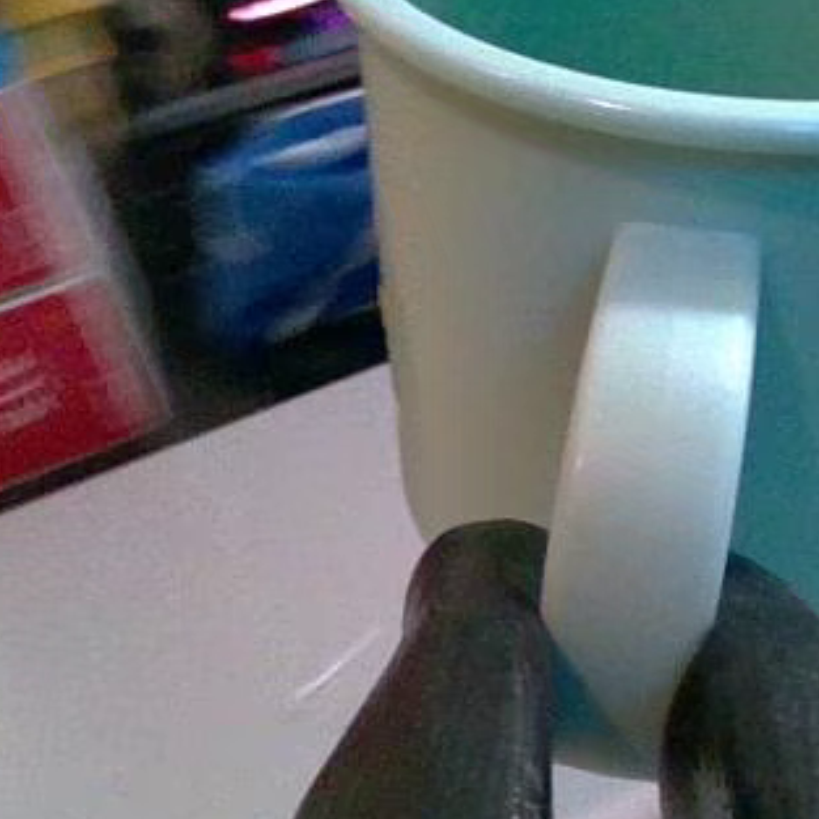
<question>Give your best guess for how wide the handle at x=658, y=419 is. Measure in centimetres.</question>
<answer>around 1.3 centimetres</answer>
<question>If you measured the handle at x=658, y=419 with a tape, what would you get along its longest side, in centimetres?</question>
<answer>around 4.4 centimetres</answer>
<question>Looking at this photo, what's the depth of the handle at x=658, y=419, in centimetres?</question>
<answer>around 7.6 centimetres</answer>
